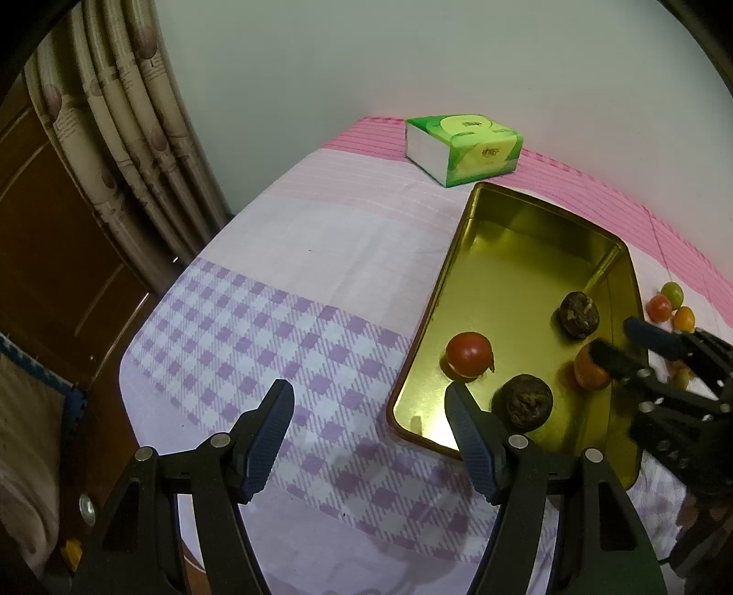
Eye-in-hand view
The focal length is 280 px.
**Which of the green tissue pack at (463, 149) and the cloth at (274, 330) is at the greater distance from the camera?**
the green tissue pack

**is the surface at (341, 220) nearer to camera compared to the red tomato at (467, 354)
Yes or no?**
no

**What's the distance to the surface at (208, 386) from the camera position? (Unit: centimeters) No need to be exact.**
19 centimeters

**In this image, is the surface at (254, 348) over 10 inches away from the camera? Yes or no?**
no

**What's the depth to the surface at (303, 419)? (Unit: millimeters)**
178 millimeters

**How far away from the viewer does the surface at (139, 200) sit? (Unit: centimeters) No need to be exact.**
62 centimeters

